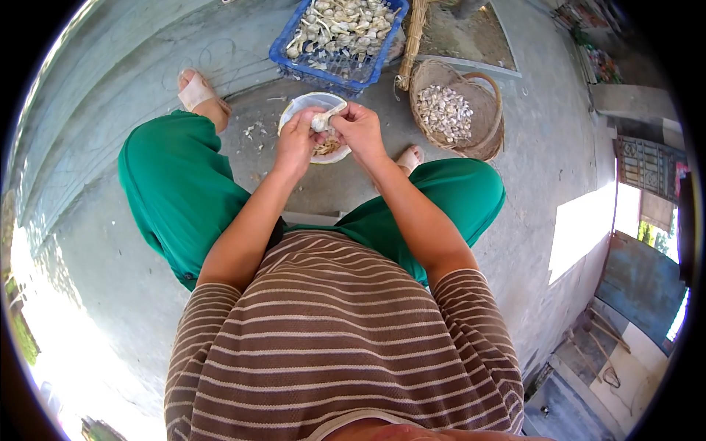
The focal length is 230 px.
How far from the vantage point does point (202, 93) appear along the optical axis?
1.449 feet

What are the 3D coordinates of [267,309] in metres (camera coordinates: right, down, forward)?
(-0.078, 0.077, 0.200)

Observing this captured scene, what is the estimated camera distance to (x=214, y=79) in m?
0.484

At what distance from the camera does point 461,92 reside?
0.732 m

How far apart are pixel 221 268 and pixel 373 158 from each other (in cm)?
28.6

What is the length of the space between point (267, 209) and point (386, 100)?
651 mm

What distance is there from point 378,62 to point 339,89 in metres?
0.141

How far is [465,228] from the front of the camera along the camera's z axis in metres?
0.375

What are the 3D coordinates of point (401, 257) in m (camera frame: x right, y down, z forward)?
(0.105, 0.055, 0.441)

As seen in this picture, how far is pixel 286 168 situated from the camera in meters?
0.332

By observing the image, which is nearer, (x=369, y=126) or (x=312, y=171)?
(x=369, y=126)

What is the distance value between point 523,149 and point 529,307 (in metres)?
1.313

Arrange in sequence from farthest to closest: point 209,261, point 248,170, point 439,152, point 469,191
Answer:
point 439,152 → point 248,170 → point 469,191 → point 209,261

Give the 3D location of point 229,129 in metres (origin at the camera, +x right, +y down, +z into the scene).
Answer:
(-0.425, -0.360, 0.675)

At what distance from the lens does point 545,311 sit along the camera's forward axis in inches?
58.40

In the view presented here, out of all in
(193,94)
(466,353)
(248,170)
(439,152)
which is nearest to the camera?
(466,353)

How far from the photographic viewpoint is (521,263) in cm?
117.1

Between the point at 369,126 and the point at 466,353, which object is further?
the point at 369,126

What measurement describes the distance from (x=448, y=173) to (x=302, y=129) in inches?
11.09

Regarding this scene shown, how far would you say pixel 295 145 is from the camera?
1.074 ft

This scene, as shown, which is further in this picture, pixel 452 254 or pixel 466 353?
pixel 452 254

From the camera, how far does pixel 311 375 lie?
168 mm

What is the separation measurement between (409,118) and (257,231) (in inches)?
28.44
